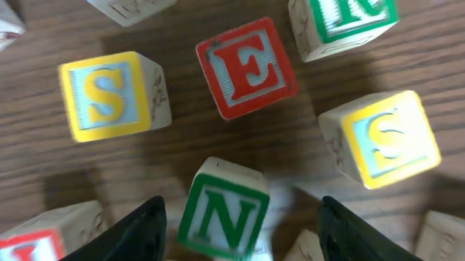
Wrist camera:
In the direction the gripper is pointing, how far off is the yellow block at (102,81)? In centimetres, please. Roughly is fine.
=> ~2 centimetres
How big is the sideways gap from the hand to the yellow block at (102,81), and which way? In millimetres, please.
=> Left by 49 millimetres
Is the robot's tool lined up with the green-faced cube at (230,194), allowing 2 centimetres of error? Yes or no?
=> Yes
